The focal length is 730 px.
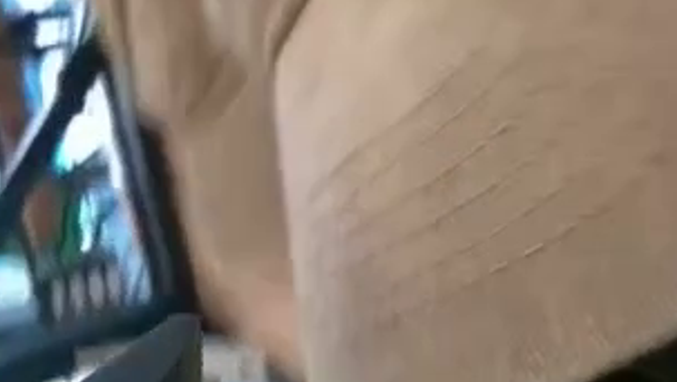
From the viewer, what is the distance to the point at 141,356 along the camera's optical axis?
0.084 meters

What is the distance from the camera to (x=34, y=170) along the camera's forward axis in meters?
0.501

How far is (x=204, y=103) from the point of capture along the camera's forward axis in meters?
0.332

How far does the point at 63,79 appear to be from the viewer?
1.670ft

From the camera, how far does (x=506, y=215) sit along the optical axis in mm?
97

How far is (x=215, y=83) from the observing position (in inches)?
12.64

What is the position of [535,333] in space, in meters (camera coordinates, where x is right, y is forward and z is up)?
(0.025, 0.093, -0.018)

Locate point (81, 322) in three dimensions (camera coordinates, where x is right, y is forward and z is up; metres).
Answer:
(-0.198, 0.540, -0.101)

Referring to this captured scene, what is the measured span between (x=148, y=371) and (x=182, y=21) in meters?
0.250

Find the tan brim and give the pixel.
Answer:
[559, 166]

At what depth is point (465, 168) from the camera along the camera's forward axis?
0.331ft

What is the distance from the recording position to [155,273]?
577 mm
